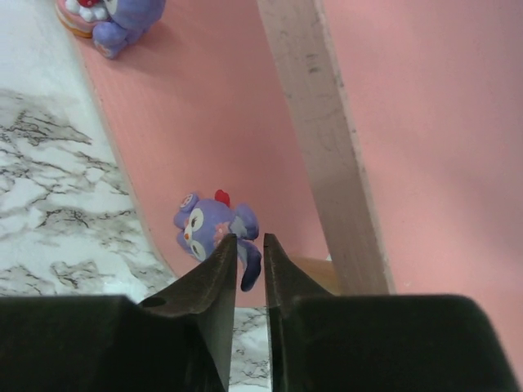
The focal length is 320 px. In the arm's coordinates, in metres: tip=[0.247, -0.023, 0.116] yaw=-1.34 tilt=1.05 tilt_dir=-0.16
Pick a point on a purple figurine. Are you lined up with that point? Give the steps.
Purple figurine: at (213, 224)
Spot straight below the gripper: (250, 239)
Gap right in the picture ~ -0.010 m
Gap up in the picture ~ 0.007 m
Picture right, in the arm's axes = (cos(yaw), sin(yaw)) = (cos(-1.34), sin(-1.34)) = (0.229, -0.973)
Picture up, in the arm's axes = (-sin(yaw), cos(yaw)) = (0.973, 0.229)
Move = gap right * picture right + gap up * picture up = -0.010 * (0.229, -0.973) + 0.007 * (0.973, 0.229) = (0.005, 0.011) m
Target = tip + move = (0.247, -0.023) + (0.005, 0.011) = (0.252, -0.012) m
Length of the move = sqrt(0.005**2 + 0.011**2) = 0.012 m
Lined up (within 0.02 m)? 0.012 < 0.02, so yes
